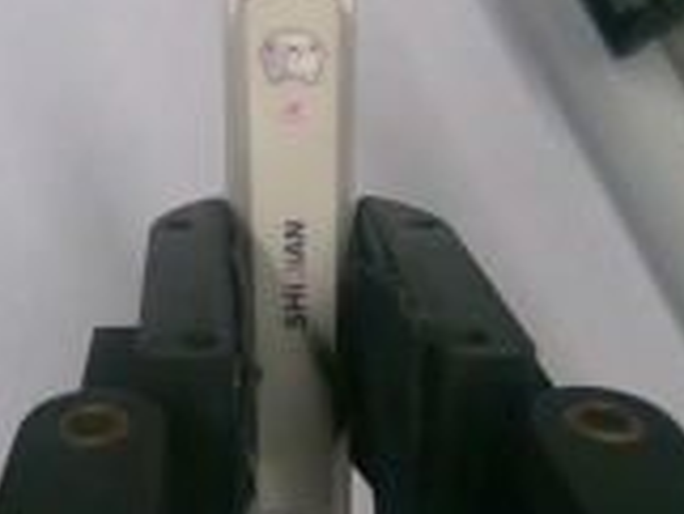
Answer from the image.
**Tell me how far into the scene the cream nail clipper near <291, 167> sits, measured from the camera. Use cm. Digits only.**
8.6

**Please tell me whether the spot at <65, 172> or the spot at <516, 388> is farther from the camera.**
spot at <65, 172>

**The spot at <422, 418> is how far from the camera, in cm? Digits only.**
7.6

